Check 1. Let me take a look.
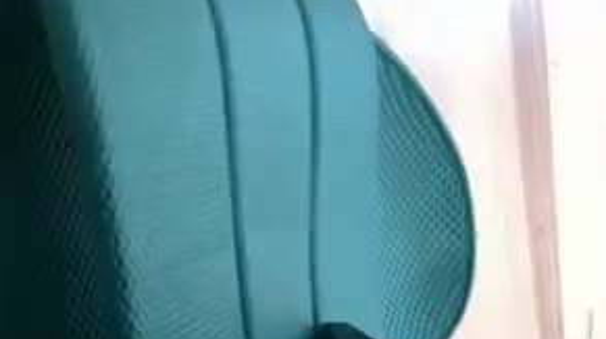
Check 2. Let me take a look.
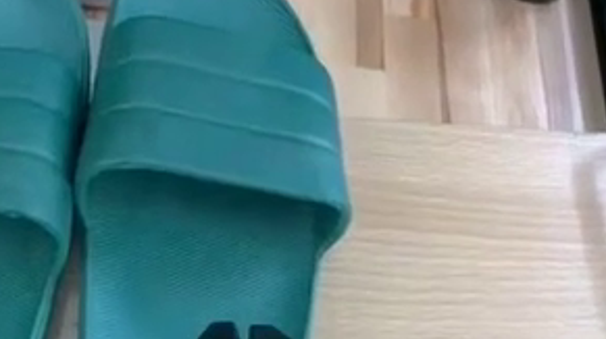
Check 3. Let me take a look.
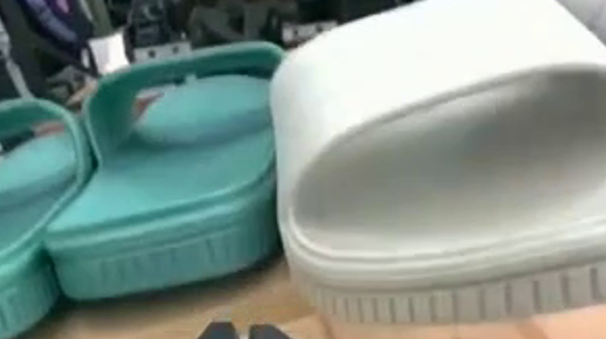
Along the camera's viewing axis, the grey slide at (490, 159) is 19.5 cm out.
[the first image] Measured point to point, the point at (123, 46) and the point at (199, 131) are 1.4 cm apart.
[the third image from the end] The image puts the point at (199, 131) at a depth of 8.4 cm.
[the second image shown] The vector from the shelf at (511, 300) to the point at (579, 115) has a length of 30.3 cm.
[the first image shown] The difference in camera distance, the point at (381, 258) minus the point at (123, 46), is 5.9 cm.
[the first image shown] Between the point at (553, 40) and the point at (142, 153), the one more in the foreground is the point at (142, 153).
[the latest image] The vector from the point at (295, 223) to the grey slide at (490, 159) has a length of 5.6 cm.
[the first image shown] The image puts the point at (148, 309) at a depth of 7.4 cm.
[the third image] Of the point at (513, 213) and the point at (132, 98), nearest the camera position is the point at (513, 213).
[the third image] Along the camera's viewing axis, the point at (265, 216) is 20.7 cm out.
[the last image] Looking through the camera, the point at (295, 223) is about 18.8 cm away.
